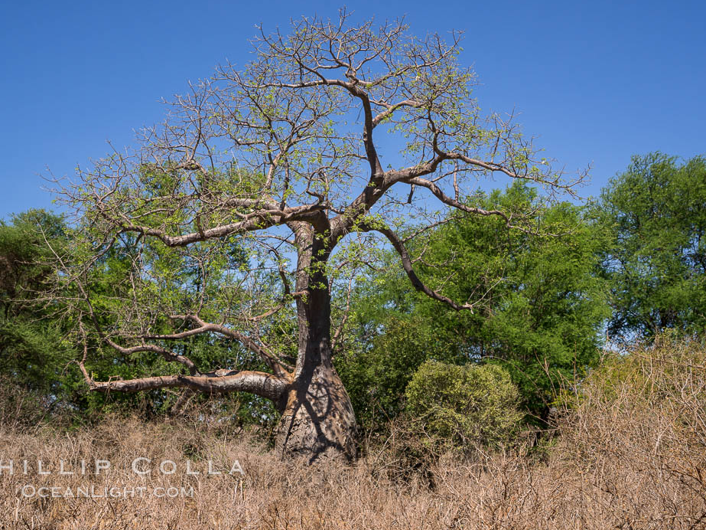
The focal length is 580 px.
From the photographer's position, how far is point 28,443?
35.4 ft

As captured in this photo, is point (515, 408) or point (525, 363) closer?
point (515, 408)

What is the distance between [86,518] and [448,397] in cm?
863

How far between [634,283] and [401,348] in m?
14.3

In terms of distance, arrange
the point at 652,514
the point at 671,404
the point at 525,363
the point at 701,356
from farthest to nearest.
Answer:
the point at 525,363 > the point at 701,356 > the point at 671,404 > the point at 652,514

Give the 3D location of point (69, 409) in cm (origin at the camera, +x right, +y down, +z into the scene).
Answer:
(-971, 495, 1982)

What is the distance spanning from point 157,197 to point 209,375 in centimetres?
424

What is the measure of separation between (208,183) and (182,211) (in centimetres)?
95

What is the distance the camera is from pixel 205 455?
40.5 feet

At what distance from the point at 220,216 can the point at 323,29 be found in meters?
4.34

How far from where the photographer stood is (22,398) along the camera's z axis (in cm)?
1748

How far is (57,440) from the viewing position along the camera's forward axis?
12360mm

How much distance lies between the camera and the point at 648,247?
80.1ft

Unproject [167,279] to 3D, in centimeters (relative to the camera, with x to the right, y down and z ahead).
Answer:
(-421, 34, 1317)

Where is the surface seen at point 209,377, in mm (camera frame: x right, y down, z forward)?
(-3287, 2560, 13264)

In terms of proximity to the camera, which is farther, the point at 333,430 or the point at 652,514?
the point at 333,430

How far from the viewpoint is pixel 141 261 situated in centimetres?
1194

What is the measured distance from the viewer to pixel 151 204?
44.9 feet

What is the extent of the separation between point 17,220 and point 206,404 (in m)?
11.3

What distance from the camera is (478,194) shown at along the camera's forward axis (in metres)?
20.5

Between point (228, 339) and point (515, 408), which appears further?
point (228, 339)

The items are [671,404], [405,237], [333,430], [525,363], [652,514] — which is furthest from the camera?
[525,363]

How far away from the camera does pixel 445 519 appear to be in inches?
241
